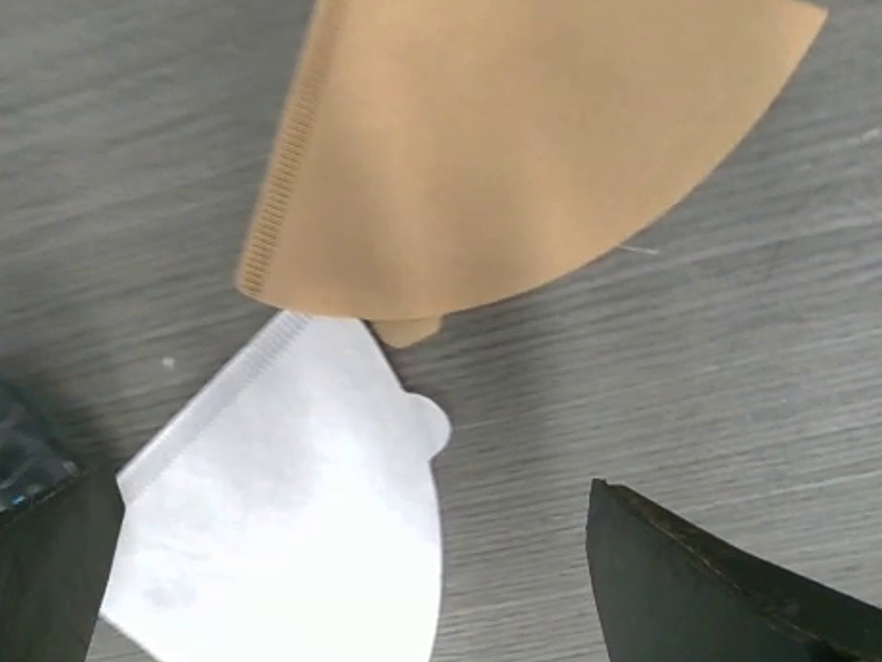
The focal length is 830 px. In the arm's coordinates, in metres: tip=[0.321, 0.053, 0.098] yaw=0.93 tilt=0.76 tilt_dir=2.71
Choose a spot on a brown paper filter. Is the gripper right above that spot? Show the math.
Brown paper filter: pixel (536, 81)
Where the gripper would land: (410, 424)
Error right in the picture ≈ 0.031 m
Error up in the picture ≈ 0.088 m
Picture right, in the arm's axes = (cos(yaw), sin(yaw)) = (cos(0.93), sin(0.93)) = (0.598, 0.802)
Picture up, in the arm's axes = (-sin(yaw), cos(yaw)) = (-0.802, 0.598)
Move = error right * picture right + error up * picture up = 0.031 * (0.598, 0.802) + 0.088 * (-0.802, 0.598) = (-0.052, 0.077) m
New position = tip + move = (0.321, 0.053) + (-0.052, 0.077) = (0.269, 0.130) m
Length of the move = sqrt((-0.052)^2 + 0.077^2) = 0.093 m
Lined up (within 0.02 m)? 0.093 >= 0.02, so no
